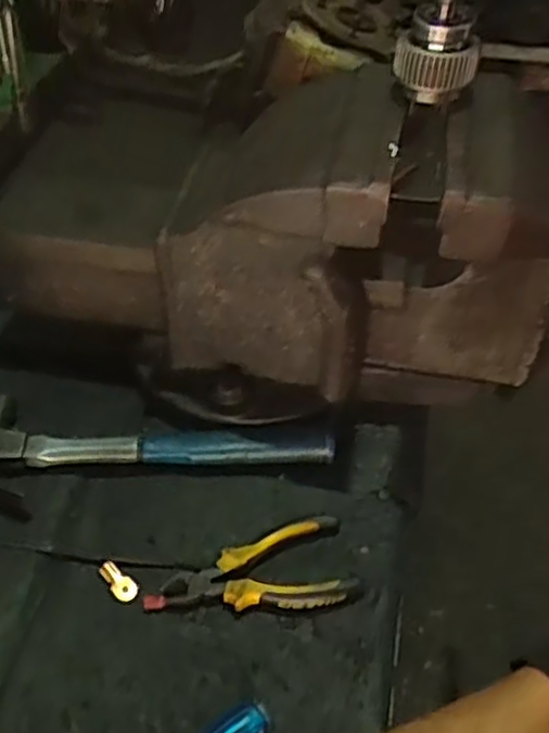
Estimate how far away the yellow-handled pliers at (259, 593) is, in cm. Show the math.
Edge pixels: (144, 596), (335, 532)
Real size parallel to the image plane ≈ 16.4 cm
Apparent size = sqrt((335 - 144)^2 + (596 - 532)^2) = 201 px
Focal length ≈ 750 px
Distance from the camera = focal length * real size / apparent size = 750 * 16.4 / 201 = 61.2 cm
